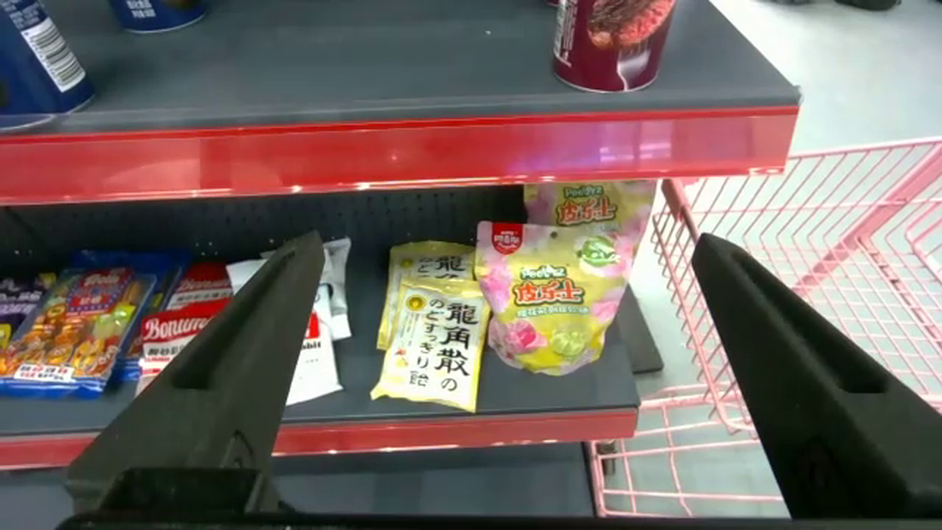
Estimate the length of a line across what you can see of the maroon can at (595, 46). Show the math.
Real size ≈ 6.3 cm
Edge pixels: (554, 46), (664, 46)
Apparent size = 664 − 554 = 110 px
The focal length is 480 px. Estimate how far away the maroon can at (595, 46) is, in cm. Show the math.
Depth = focal length × real size ÷ apparent size = 480 × 6.3 ÷ 110 = 27.5 cm
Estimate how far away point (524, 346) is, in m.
0.598
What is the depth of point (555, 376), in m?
0.626
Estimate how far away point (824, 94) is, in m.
2.052
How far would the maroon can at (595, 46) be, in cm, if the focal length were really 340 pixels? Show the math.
Depth = focal length × real size ÷ apparent size = 340 × 6.3 ÷ 110 = 19.5 cm
